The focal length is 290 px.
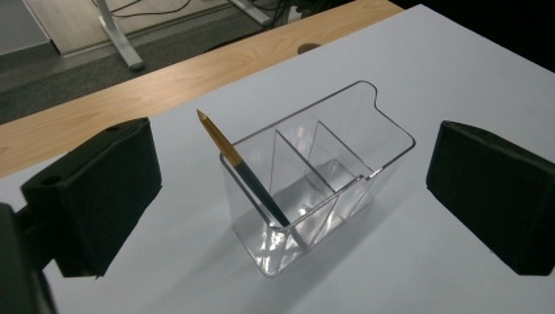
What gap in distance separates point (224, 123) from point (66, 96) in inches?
48.54

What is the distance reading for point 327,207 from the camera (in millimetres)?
160

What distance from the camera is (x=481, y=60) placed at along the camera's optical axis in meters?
0.420

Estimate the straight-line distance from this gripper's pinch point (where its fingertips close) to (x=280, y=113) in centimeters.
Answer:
22.8

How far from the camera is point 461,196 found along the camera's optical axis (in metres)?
0.081

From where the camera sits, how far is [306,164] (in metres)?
0.172

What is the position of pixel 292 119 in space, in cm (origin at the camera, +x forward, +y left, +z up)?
(18.9, -1.0, 2.5)

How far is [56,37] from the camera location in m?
1.431

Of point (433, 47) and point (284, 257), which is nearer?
point (284, 257)

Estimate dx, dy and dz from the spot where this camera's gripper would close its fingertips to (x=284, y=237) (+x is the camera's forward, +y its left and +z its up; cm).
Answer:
(4.4, 0.1, -4.8)

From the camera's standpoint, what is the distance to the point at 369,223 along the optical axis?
0.839 feet

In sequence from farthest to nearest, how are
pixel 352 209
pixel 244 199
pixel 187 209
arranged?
pixel 187 209
pixel 352 209
pixel 244 199

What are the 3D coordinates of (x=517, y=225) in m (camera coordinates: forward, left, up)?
(0.065, -0.055, -0.016)

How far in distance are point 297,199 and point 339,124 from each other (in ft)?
0.258

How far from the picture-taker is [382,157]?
0.756 ft

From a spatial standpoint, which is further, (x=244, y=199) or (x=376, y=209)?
(x=376, y=209)

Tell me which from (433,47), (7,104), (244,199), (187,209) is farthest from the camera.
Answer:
(7,104)

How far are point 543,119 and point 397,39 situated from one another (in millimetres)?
218

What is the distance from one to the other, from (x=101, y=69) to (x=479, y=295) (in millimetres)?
1550

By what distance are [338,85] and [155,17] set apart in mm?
1628

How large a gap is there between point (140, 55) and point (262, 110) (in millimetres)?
1326

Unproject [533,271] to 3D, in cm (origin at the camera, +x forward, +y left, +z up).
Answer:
(6.5, -5.9, -2.6)

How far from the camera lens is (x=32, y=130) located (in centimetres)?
31.9

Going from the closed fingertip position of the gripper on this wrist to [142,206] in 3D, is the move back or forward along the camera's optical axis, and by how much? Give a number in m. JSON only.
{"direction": "back", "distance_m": 0.026}

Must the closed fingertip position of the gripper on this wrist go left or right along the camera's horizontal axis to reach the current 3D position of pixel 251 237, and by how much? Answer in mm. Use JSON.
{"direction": "left", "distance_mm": 22}

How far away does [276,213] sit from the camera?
195mm
